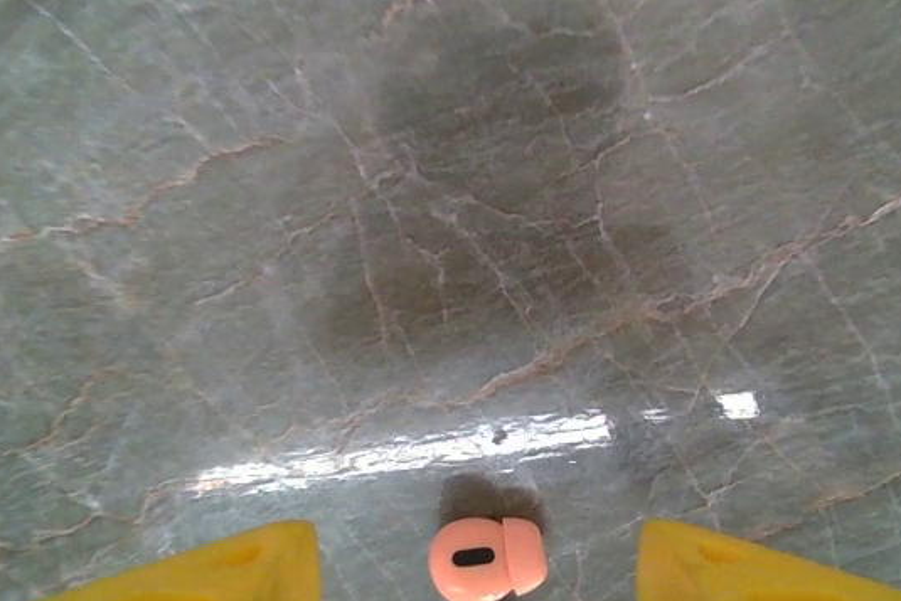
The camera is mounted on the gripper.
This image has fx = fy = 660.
Query: Up or down from the gripper's aim in the wrist cam: how far to the tiny coral-pink stemmed earbud near column 485, row 566?
Result: down by 0.9 in
Query: Distance from the jaw tips to the tiny coral-pink stemmed earbud near column 485, row 566 along the approach axis?
Result: approx. 0.7 in
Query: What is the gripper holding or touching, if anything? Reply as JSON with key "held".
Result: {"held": null}
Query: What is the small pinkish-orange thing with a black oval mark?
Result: It looks like a wireless earbud.
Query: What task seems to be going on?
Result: The gripper seems to be lining up to pick up a small item from a stone-like surface.
